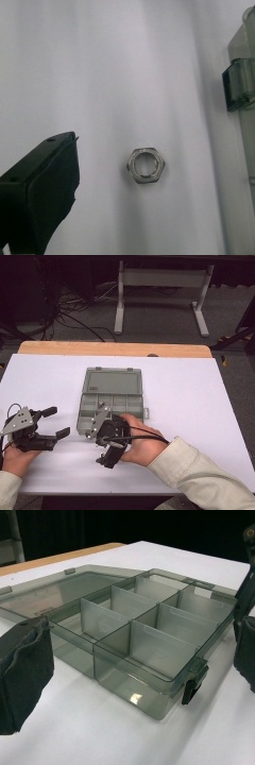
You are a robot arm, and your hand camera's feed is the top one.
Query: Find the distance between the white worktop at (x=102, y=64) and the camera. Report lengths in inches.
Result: I'd estimate 6 inches.
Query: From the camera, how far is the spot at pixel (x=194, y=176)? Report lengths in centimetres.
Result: Estimated at 15 centimetres.
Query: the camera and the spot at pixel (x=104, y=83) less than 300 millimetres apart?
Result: Yes.
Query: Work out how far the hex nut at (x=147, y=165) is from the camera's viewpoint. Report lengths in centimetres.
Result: 15 centimetres, roughly.
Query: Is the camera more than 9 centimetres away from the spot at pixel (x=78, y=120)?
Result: Yes.
